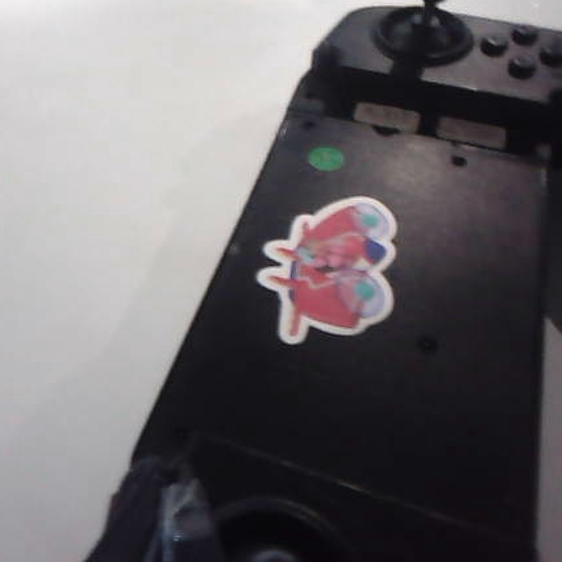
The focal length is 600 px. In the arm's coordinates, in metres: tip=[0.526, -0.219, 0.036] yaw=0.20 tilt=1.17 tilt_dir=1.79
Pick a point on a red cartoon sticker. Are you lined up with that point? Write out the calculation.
Red cartoon sticker: pixel (329, 284)
Spot straight below the gripper: (190, 560)
Error right in the picture ≈ 0.033 m
Error up in the picture ≈ 0.059 m
Picture right, in the arm's axes = (cos(yaw), sin(yaw)) = (cos(0.20), sin(0.20)) = (0.980, 0.199)
Picture up, in the arm's axes = (-sin(yaw), cos(yaw)) = (-0.199, 0.980)
Move = error right × picture right + error up × picture up = 0.033 × (0.980, 0.199) + 0.059 × (-0.199, 0.980) = (0.021, 0.064) m
Goal = tip + move = (0.526, -0.219) + (0.021, 0.064) = (0.547, -0.155) m
Length of the move = √(0.021² + 0.064²) = 0.067 m
Lined up (within 0.02 m)? 0.067 ≥ 0.02, so no
